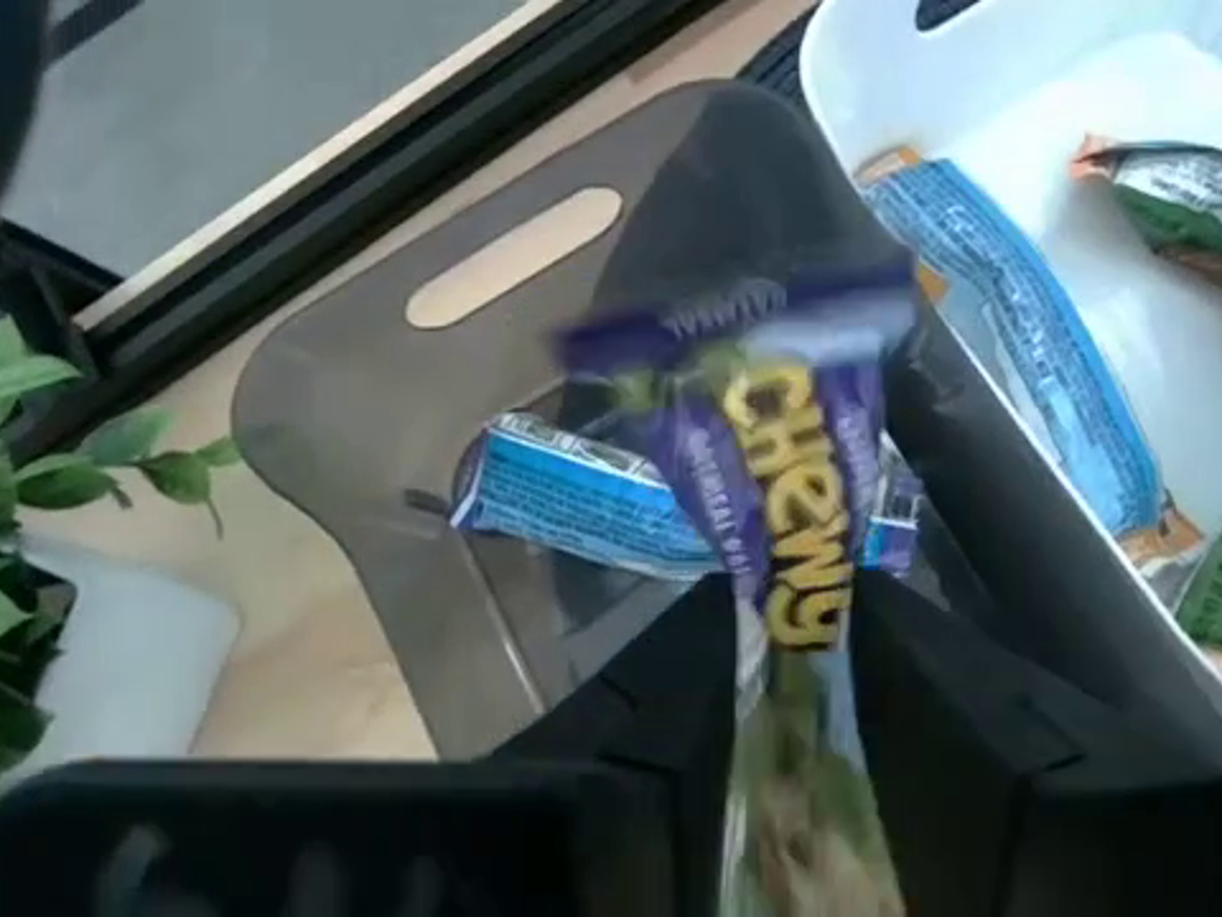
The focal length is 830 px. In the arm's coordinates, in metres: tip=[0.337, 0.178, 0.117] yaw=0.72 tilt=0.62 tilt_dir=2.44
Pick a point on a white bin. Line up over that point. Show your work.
White bin: pixel (989, 87)
Going straight down, the gripper lands at: (797, 610)
Gap right in the picture ≈ 0.054 m
Gap up in the picture ≈ 0.148 m
Picture right, in the arm's axes = (cos(yaw), sin(yaw)) = (cos(0.72), sin(0.72)) = (0.752, 0.659)
Picture up, in the arm's axes = (-sin(yaw), cos(yaw)) = (-0.659, 0.752)
Move = gap right × picture right + gap up × picture up = 0.054 × (0.752, 0.659) + 0.148 × (-0.659, 0.752) = (-0.057, 0.147) m
New position = tip + move = (0.337, 0.178) + (-0.057, 0.147) = (0.280, 0.325) m
Distance to move = √((-0.057)² + 0.147²) = 0.158 m
Lined up before the move (within 0.02 m)? 0.158 ≥ 0.02, so no
